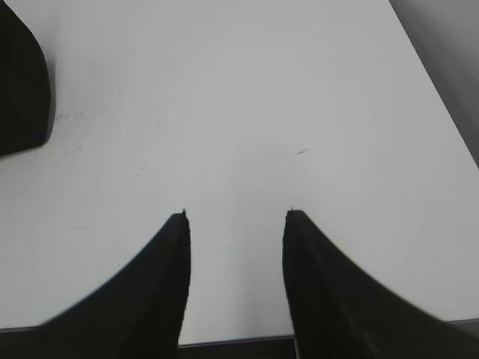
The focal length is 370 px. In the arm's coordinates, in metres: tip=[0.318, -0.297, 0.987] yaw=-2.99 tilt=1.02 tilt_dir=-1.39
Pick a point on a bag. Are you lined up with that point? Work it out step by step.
Bag: pixel (19, 90)
Going straight down, the gripper lands at: (249, 343)
Offset right in the picture ≈ -0.227 m
Offset up in the picture ≈ 0.235 m
Picture right, in the arm's axes = (cos(yaw), sin(yaw)) = (cos(-2.99), sin(-2.99)) = (-0.989, -0.151)
Picture up, in the arm's axes = (-sin(yaw), cos(yaw)) = (0.151, -0.989)
Move = offset right × picture right + offset up × picture up = -0.227 × (-0.989, -0.151) + 0.235 × (0.151, -0.989) = (0.260, -0.198) m
New position = tip + move = (0.318, -0.297) + (0.260, -0.198) = (0.578, -0.495) m
Length of the move = √(0.260² + (-0.198)²) = 0.327 m
Lined up (within 0.02 m)? 0.327 ≥ 0.02, so no
